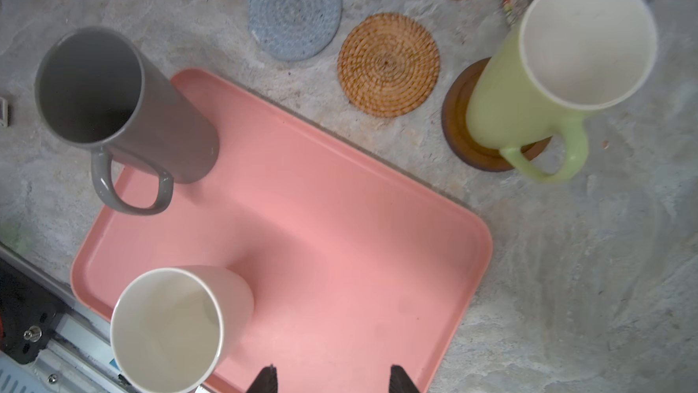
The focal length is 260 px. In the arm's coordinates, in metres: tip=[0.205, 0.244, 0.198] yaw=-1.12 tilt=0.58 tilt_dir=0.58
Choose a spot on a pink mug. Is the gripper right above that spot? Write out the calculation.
Pink mug: at (167, 328)
Going straight down, the gripper lands at: (338, 303)
Offset right in the picture ≈ -0.146 m
Offset up in the picture ≈ -0.013 m
Picture right, in the arm's axes = (cos(yaw), sin(yaw)) = (cos(-1.12), sin(-1.12)) = (0.436, -0.900)
Picture up, in the arm's axes = (-sin(yaw), cos(yaw)) = (0.900, 0.436)
Move = offset right * picture right + offset up * picture up = -0.146 * (0.436, -0.900) + (-0.013) * (0.900, 0.436) = (-0.075, 0.126) m
Goal = tip + move = (0.205, 0.244) + (-0.075, 0.126) = (0.130, 0.370) m
Length of the move = sqrt((-0.075)^2 + 0.126^2) = 0.147 m
Lined up (within 0.02 m)? 0.147 >= 0.02, so no
